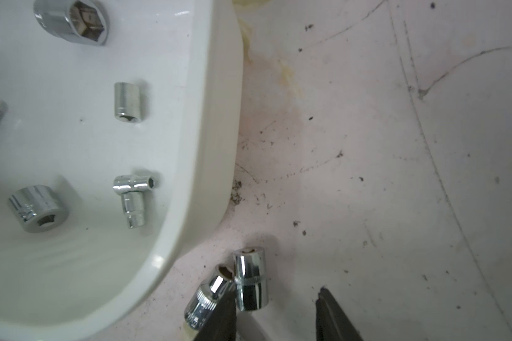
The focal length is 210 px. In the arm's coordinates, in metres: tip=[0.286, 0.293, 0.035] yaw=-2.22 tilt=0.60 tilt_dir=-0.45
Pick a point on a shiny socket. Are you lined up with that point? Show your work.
Shiny socket: pixel (250, 265)
Going straight down, the gripper lands at: (280, 286)
Error right in the picture ~ -0.015 m
Error up in the picture ~ 0.013 m
Picture right, in the arm's axes = (cos(yaw), sin(yaw)) = (cos(-2.22), sin(-2.22)) = (-0.605, -0.797)
Picture up, in the arm's axes = (-sin(yaw), cos(yaw)) = (0.797, -0.605)
Move = error right * picture right + error up * picture up = -0.015 * (-0.605, -0.797) + 0.013 * (0.797, -0.605) = (0.019, 0.004) m
New position = tip + move = (0.286, 0.293) + (0.019, 0.004) = (0.305, 0.297) m
Distance to move = sqrt(0.019**2 + 0.004**2) = 0.019 m
Lined up (within 0.02 m)? 0.019 < 0.02, so yes
